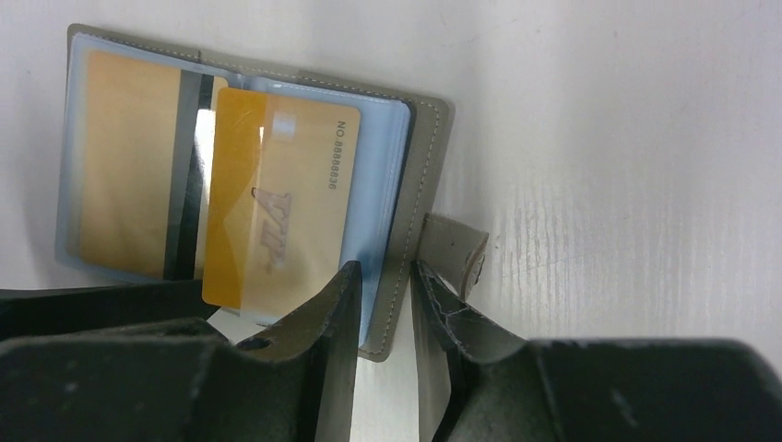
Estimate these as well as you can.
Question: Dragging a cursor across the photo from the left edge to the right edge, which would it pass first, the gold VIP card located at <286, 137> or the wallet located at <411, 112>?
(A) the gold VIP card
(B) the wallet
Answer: A

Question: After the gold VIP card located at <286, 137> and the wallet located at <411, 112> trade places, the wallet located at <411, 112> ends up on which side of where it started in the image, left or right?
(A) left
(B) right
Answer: A

